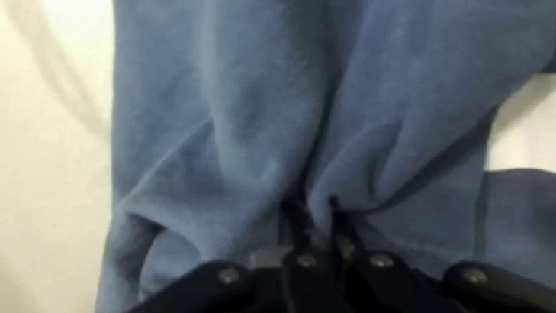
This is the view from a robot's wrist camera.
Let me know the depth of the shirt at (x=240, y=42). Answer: 16.8 centimetres.
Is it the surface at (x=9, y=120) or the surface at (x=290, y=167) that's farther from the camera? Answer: The surface at (x=9, y=120).
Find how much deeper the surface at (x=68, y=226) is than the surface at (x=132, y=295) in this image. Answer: 5.6 centimetres.
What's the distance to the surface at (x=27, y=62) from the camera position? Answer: 23.9 centimetres.
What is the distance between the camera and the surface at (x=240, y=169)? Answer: 17.9 centimetres.
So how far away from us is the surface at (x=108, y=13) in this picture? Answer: 21.2 centimetres.
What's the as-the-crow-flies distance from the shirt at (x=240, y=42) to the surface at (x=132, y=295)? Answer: 10.7 centimetres.
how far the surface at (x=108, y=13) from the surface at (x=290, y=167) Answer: 10.0 centimetres.
